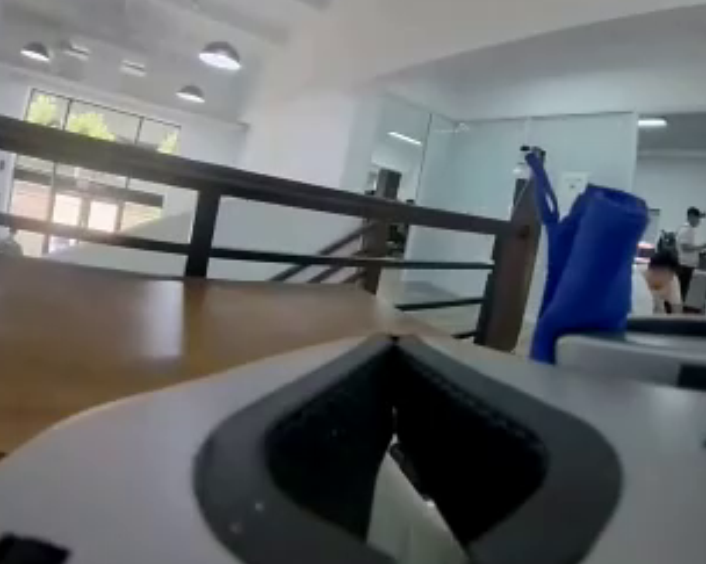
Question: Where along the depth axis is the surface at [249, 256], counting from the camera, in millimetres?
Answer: The distance from the camera to the surface at [249, 256] is 1039 mm.

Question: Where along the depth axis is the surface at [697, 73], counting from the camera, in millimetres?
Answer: The distance from the camera to the surface at [697, 73] is 1954 mm.

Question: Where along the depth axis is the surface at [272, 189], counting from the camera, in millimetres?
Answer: The distance from the camera to the surface at [272, 189] is 972 mm.

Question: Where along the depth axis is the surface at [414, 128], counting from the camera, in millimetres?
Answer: The distance from the camera to the surface at [414, 128] is 4384 mm.

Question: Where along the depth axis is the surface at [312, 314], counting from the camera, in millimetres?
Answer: The distance from the camera to the surface at [312, 314] is 849 mm.

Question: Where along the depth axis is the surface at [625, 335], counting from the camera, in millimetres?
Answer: The distance from the camera to the surface at [625, 335] is 150 mm.

